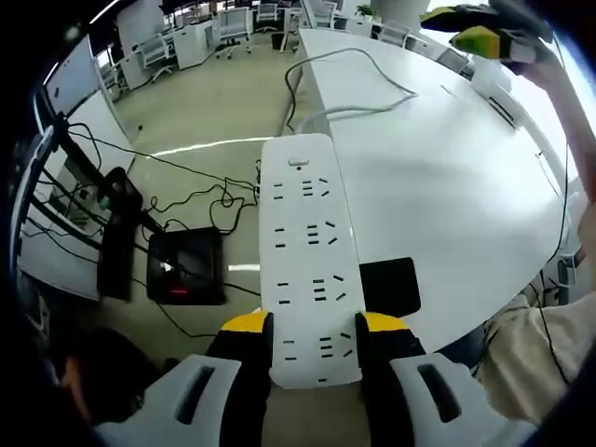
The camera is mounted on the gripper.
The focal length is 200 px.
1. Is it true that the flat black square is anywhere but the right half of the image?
no
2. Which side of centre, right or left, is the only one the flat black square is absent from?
left
